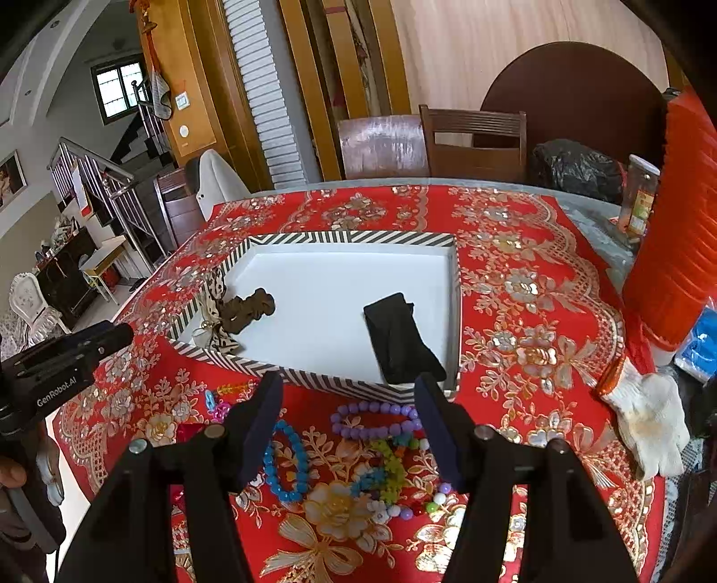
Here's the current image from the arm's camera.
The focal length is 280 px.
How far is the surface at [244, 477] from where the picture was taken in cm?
6.3 cm.
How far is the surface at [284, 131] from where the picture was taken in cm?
103.2 cm.
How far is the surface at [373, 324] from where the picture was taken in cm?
28.1 cm.
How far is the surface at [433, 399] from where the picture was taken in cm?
9.4 cm.
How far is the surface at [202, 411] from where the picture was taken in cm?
25.1 cm.
